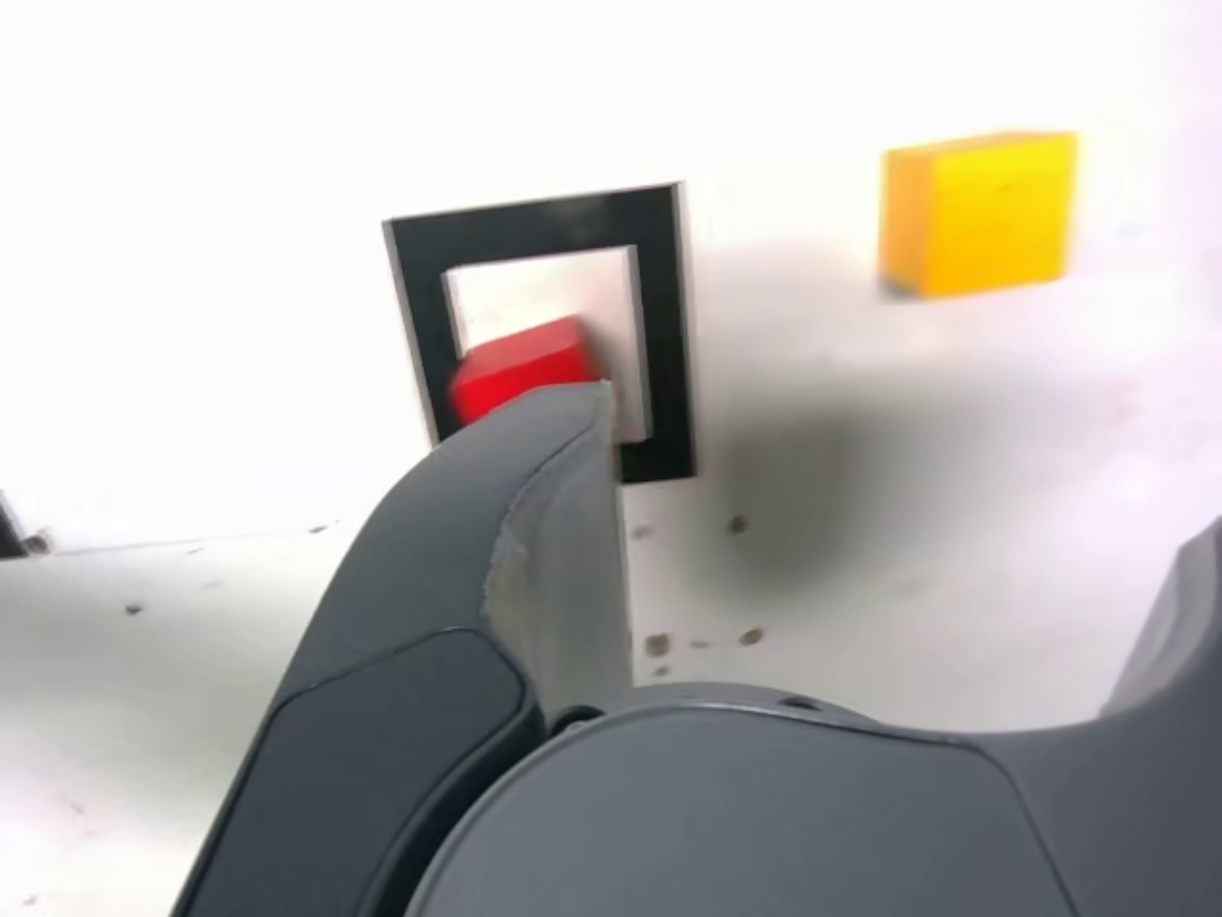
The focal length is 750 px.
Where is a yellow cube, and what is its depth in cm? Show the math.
Position in the image: (978, 205)
Endpoints: (883, 213), (1068, 213)
Apparent size = 1068 - 883 = 185 px
Actual size ~ 5.2 cm
Distance from the camera = focal length * actual size / apparent size = 750 * 5.2 / 185 = 21.1 cm
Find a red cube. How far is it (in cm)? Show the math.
Position in the image: (548, 354)
Endpoints: (450, 392), (586, 346)
Apparent size = sqrt((586 - 450)**2 + (392 - 346)**2) = 144 px
Actual size ~ 4.3 cm
Distance from the camera = focal length * actual size / apparent size = 750 * 4.3 / 144 = 22.4 cm
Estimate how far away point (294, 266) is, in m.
0.25
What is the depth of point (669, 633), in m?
0.31
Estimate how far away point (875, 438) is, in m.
0.28
